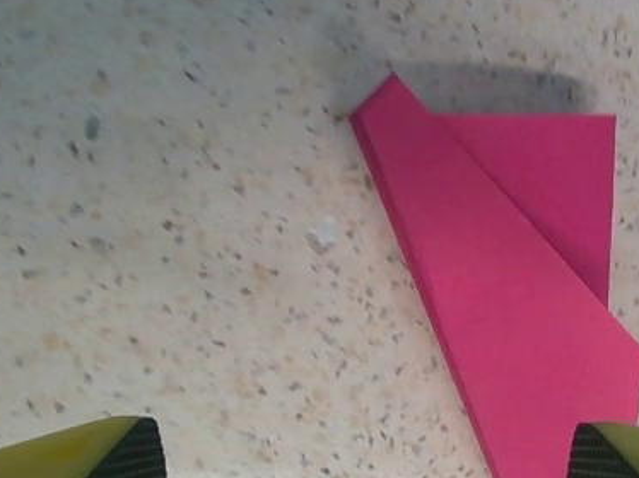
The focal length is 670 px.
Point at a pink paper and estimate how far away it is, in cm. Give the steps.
Pixel: (540, 361)
Endpoints: (448, 364), (600, 304)
Size in the image = √((600 - 448)² + (364 - 304)²) = 163 px
Real size ≈ 4.5 cm
Depth = focal length × real size / size in the image = 670 × 4.5 / 163 = 18.5 cm
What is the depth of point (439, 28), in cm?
18.6
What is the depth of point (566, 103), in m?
0.200
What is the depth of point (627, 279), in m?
0.213
